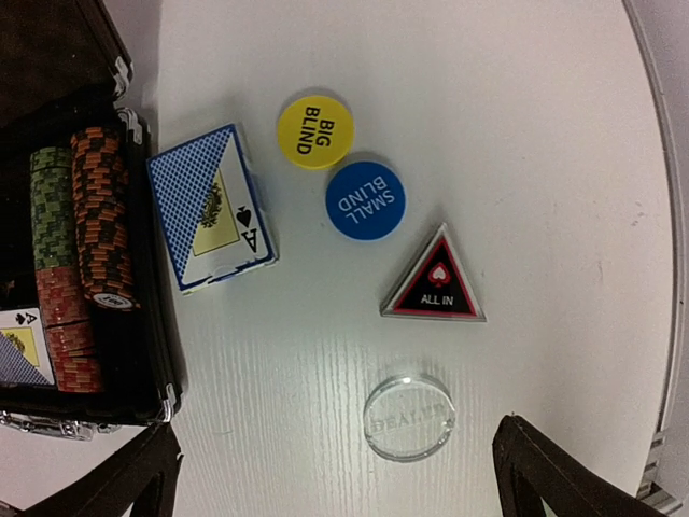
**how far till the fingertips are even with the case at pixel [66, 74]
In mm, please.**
157 millimeters forward.

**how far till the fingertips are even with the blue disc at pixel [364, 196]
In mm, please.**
161 millimeters forward.

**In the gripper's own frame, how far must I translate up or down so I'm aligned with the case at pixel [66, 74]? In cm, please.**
In the gripper's own frame, the vertical correction needed to align with the case at pixel [66, 74] is 11.8 centimeters up.

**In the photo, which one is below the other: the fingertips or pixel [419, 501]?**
In the photo, pixel [419, 501] is below the fingertips.

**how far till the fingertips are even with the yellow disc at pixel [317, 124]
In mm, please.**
182 millimeters forward.

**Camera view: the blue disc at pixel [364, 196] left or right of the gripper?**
Right!

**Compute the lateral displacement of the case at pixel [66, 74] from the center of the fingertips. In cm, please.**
About 17.8 centimeters to the left.

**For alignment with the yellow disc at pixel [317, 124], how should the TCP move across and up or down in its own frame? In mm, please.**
The gripper should go 10 millimeters to the left and 65 millimeters up.

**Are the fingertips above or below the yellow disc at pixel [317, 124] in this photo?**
In the photo, the fingertips are below the yellow disc at pixel [317, 124].

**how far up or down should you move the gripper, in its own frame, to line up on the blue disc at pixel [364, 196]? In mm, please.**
The TCP, moving up or down in gripper coordinates to center on the blue disc at pixel [364, 196], needs to go 22 millimeters up.

